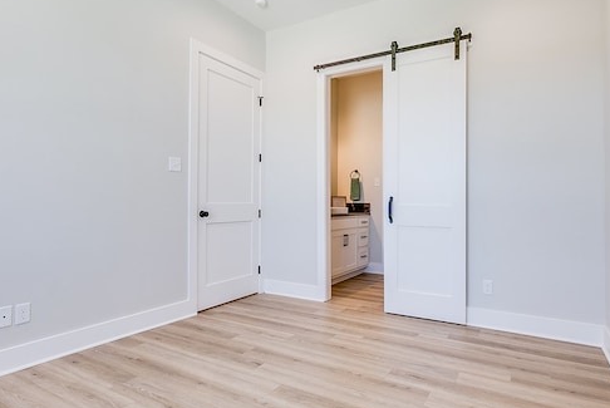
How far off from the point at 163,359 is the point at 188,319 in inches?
33.9

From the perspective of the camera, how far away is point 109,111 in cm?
278

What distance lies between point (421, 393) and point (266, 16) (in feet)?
11.9

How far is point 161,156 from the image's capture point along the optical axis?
3.16 metres

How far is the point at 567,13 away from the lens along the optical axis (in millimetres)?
2738

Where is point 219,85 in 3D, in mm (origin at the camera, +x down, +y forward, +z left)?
(-1152, 3698, 835)

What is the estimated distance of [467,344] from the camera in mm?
2725

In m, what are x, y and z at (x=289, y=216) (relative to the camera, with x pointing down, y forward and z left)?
(0.13, 4.12, 0.17)

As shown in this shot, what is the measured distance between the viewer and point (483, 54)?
9.99 feet

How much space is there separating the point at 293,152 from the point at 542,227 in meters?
2.39

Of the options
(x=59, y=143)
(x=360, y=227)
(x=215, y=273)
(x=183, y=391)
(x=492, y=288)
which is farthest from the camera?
(x=360, y=227)

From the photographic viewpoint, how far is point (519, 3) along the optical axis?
2.91 meters

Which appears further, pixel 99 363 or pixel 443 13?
pixel 443 13

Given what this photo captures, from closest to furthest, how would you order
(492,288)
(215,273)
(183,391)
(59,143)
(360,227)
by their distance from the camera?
(183,391) → (59,143) → (492,288) → (215,273) → (360,227)

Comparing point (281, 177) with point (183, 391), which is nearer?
point (183, 391)

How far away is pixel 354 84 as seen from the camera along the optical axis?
5847mm

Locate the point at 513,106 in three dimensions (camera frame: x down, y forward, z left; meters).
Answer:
(-0.77, 2.93, -1.64)

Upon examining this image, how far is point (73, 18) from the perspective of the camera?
255cm

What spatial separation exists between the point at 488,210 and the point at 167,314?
2.76 m

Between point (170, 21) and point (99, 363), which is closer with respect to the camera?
point (99, 363)

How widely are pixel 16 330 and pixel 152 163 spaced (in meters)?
1.40

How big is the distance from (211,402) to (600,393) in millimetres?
2018

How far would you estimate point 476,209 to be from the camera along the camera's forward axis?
3.10m
